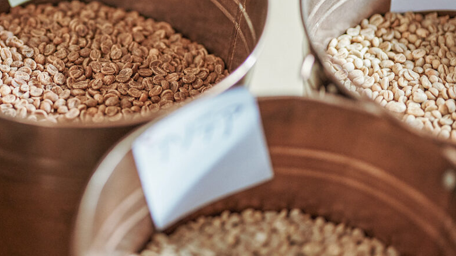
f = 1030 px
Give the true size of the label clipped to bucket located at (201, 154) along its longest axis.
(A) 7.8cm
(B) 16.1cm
A
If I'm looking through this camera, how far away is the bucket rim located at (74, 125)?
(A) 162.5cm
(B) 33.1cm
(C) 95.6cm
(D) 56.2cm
D
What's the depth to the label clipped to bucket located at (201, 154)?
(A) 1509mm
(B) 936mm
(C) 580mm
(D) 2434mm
C
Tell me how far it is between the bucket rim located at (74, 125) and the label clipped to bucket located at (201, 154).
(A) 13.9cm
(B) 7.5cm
B
